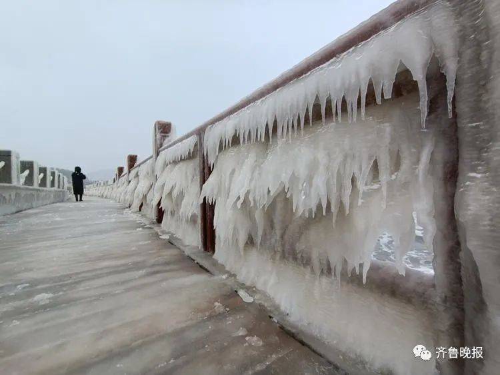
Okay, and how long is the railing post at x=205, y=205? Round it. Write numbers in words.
One hundred twenty-one centimetres
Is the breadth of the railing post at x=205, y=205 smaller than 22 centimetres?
Yep
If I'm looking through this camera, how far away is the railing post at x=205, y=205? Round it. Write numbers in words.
Two hundred sixty-four centimetres
